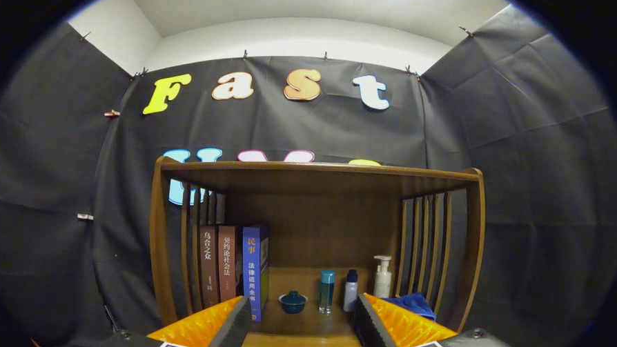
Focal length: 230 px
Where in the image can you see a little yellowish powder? There isn't a little yellowish powder in this view.
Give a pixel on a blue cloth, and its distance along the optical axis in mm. (415, 304), 396 mm
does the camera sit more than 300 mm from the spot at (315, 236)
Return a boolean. true
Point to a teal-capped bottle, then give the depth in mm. (326, 290), 514 mm
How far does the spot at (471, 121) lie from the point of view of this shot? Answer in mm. 955 mm
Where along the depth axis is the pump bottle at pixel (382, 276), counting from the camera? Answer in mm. 532 mm
